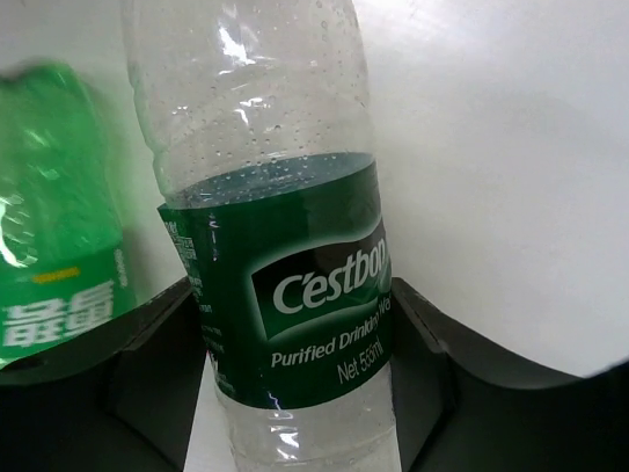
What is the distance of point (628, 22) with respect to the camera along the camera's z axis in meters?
0.17

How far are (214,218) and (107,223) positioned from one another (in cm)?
9.2

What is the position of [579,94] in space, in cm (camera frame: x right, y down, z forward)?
(10.5, -5.6, 17.8)

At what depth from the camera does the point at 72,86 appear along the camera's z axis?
0.536ft

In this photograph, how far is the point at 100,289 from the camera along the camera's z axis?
0.17 metres

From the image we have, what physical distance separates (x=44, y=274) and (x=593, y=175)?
0.700 feet

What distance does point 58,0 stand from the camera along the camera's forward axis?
183mm

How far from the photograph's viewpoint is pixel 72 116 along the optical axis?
16.3 cm

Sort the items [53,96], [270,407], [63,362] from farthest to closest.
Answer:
[53,96] > [270,407] > [63,362]

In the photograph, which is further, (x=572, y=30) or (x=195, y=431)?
(x=572, y=30)

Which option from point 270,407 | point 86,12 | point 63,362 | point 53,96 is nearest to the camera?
point 63,362

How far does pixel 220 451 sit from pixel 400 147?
0.17m

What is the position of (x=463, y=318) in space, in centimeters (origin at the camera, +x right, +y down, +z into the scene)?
(6.8, 3.7, 20.5)

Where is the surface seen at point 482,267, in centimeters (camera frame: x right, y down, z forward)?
(7.4, 1.4, 19.8)

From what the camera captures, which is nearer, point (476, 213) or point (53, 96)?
point (53, 96)

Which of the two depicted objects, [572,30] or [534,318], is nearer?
[572,30]

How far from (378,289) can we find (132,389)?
72 millimetres

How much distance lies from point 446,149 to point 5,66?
189 mm

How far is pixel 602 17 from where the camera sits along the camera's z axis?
171 millimetres

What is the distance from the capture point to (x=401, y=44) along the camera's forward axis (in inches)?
7.01

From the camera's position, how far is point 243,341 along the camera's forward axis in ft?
0.37

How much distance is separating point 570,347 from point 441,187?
0.316 ft

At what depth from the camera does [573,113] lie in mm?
180
